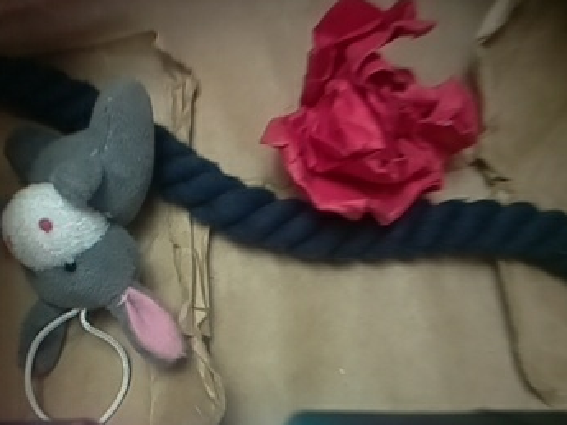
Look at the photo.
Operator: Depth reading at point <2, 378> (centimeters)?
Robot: 16.5 cm
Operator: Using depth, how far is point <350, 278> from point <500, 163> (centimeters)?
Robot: 6.4 cm
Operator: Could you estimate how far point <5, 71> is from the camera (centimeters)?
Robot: 18.7 cm
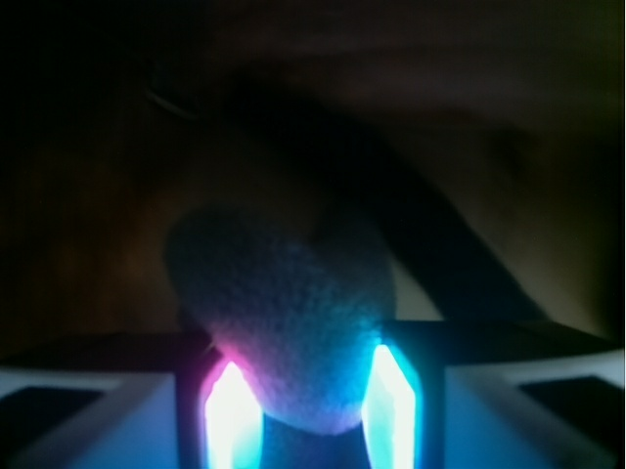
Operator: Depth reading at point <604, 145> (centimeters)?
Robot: 8.7 cm
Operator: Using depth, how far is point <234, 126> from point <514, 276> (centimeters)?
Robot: 9.2 cm
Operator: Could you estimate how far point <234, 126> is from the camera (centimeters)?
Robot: 10.0 cm
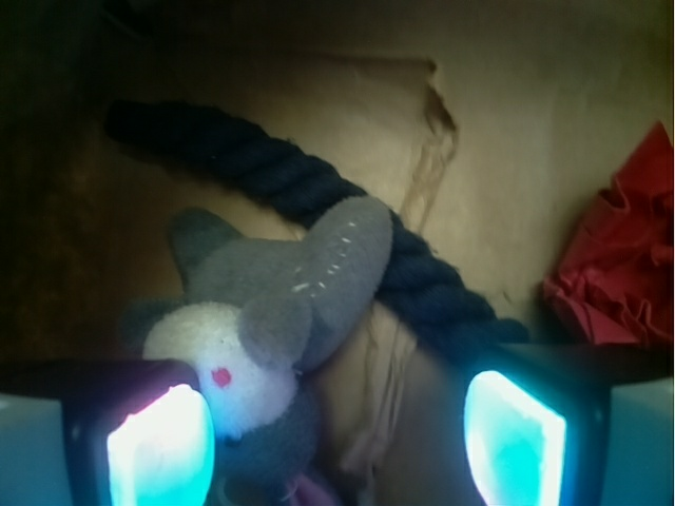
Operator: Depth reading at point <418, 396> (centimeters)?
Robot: 9.8 cm
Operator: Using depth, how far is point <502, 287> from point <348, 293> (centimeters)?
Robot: 4.8 cm
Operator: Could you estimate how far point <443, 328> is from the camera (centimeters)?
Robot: 9.3 cm
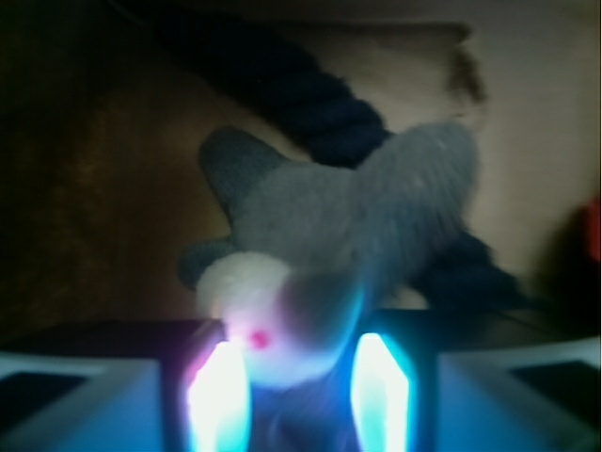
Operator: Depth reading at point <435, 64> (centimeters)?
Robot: 7.9 cm
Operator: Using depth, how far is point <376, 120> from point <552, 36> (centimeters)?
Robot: 5.5 cm
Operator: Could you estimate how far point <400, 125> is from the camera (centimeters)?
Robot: 8.1 cm
